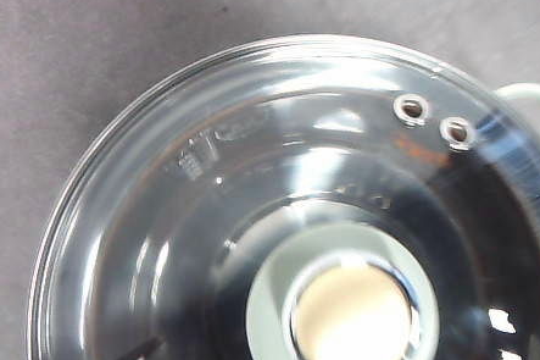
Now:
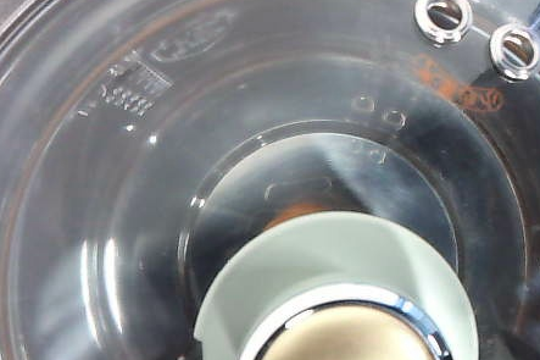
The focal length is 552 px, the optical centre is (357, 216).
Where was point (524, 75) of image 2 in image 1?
[463, 147]
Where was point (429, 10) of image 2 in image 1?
[402, 107]
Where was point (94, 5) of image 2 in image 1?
[191, 94]
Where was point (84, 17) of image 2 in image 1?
[183, 101]
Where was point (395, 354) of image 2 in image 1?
[383, 295]
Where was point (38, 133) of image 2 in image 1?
[137, 175]
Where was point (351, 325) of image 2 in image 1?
[357, 276]
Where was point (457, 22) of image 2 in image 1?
[422, 115]
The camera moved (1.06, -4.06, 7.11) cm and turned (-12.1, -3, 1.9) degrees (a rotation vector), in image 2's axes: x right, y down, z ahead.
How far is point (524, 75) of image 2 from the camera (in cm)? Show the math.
Match in image 1: (463, 147)
Lens distortion: small
Corrected for the turn = (463, 147) rotated by (12.1, 3, -1.9) degrees = (495, 18)
Parallax in y = 18 - 75 = -57 px
Pixels from centre = 18 - 216 = -198 px
Depth = (focal length × move down - pixels from centre × move ahead) / parallax = (552 × (-4.06) - (-198) × 7.11) / (-57) = (-2241.12 - (-1407.78)) / (-57) = -833.34 / (-57) = 14.6 cm
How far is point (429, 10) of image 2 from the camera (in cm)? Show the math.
Match in image 1: (402, 107)
Lens distortion: small
Corrected for the turn = (402, 107) rotated by (12.1, 3, -1.9) degrees = (429, -25)
Parallax in y = -25 - 10 = -35 px
Pixels from centre = -25 - 216 = -241 px
Depth = (focal length × move down - pixels from centre × move ahead) / parallax = (552 × (-4.06) - (-241) × 7.11) / (-35) = (-2241.12 - (-1713.51)) / (-35) = -527.61 / (-35) = 15.1 cm
